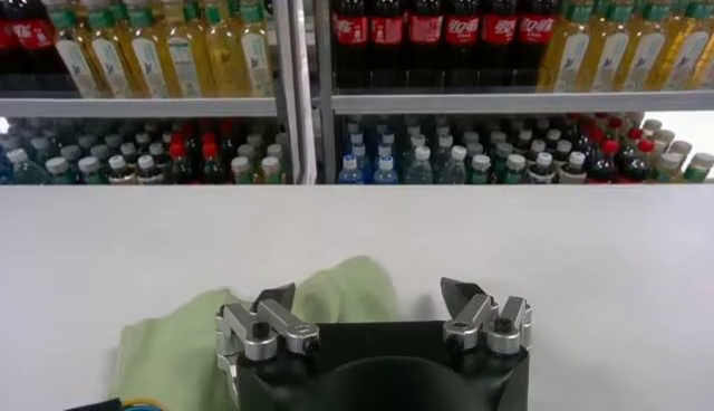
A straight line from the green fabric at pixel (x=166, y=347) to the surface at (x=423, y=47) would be 27.0 inches long.
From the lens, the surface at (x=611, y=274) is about 9.3 inches away.
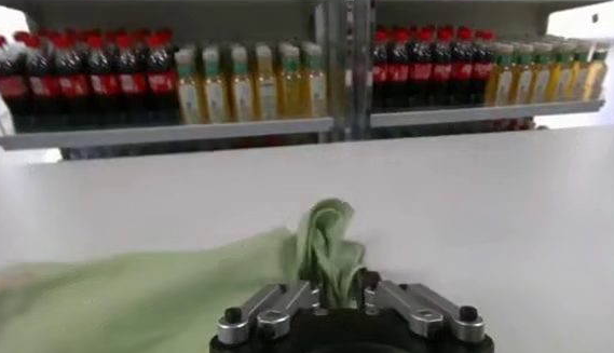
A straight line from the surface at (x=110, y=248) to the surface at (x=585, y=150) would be 27.0 inches long.
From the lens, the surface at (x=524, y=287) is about 10.7 inches away.
